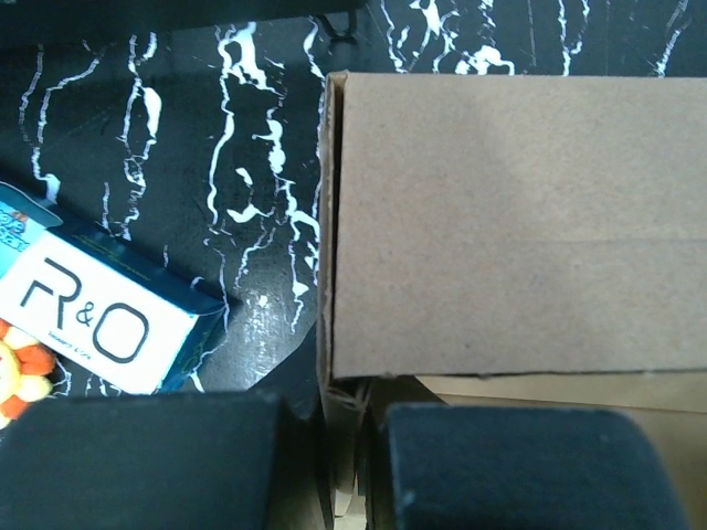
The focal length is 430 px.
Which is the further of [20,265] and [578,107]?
[20,265]

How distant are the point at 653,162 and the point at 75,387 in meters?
0.28

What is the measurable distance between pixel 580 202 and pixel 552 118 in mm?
18

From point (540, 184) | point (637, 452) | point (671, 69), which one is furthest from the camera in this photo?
point (671, 69)

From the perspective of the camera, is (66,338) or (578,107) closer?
(578,107)

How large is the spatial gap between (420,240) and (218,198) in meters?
0.18

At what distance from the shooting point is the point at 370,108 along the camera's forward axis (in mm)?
83

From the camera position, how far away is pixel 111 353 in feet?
0.64

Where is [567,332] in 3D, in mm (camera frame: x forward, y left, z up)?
(69, -34, -10)

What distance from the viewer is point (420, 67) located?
0.748 feet

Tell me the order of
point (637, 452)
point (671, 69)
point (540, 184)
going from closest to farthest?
point (637, 452), point (540, 184), point (671, 69)

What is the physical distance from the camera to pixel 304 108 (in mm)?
231

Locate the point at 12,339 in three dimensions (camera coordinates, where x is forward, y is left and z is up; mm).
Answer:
(223, 179, -37)

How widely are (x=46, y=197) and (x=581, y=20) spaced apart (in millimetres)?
304

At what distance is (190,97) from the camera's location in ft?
0.77

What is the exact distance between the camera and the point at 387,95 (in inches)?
3.33

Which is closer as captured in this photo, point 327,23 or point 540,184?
point 540,184

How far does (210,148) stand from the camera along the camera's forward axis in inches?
9.17

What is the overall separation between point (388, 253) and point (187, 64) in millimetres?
216

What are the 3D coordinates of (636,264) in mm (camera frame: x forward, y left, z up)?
(74, -49, 1)

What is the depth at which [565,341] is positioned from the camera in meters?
0.07

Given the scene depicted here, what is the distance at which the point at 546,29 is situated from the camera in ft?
0.74

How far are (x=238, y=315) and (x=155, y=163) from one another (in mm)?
94
